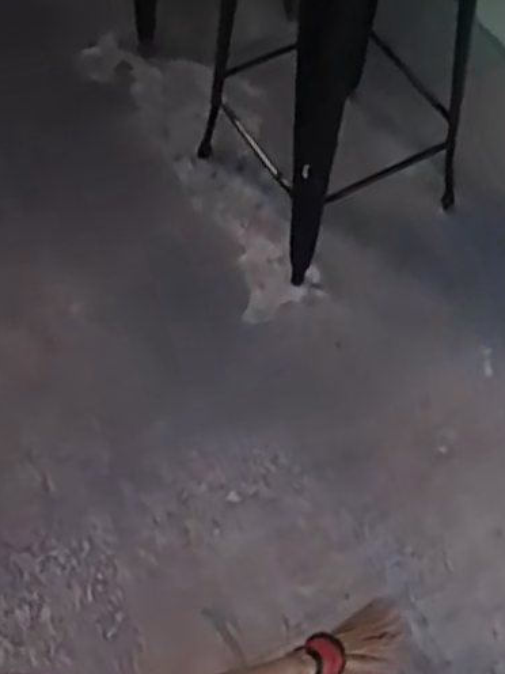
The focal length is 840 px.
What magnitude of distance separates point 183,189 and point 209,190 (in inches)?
2.14

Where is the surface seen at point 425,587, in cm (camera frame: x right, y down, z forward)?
(29.6, 42.8, 139.9)

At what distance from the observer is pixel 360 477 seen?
1.500m

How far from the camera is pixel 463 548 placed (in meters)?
1.434

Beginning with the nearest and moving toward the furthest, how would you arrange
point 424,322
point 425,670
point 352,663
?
point 352,663, point 425,670, point 424,322

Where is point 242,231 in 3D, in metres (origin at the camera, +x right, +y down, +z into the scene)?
(-0.020, -0.222, 1.783)

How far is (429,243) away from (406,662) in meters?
0.798

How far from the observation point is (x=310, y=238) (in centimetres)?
157.4

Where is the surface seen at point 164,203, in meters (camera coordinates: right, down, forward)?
(-0.185, -0.283, 1.800)

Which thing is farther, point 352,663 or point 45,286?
point 45,286

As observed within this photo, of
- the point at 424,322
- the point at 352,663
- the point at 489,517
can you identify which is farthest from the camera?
the point at 424,322

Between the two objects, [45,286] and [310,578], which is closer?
[310,578]

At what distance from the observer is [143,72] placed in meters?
1.877

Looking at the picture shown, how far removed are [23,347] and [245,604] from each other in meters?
0.613

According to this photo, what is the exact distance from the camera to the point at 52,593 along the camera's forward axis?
1.400 m

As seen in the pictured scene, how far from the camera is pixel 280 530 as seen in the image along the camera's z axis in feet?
4.786

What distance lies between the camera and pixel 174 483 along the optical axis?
57.49 inches

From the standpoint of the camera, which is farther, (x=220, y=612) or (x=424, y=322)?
(x=424, y=322)

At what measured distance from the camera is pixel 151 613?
1393 millimetres

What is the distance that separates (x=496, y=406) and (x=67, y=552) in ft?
2.679

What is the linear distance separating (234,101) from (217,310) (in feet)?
1.733

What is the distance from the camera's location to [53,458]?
4.884 feet

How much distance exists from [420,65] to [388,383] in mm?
660
